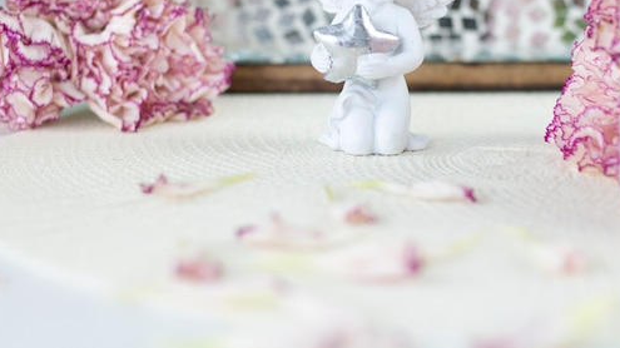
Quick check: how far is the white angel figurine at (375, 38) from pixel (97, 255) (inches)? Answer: 6 in
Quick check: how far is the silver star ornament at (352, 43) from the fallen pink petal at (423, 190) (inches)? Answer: 3 in
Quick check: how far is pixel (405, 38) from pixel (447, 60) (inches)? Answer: 7 in
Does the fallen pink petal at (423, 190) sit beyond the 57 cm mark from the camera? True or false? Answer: false
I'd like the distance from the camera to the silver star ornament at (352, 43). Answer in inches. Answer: 20 in
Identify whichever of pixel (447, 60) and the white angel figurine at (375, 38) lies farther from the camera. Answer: pixel (447, 60)
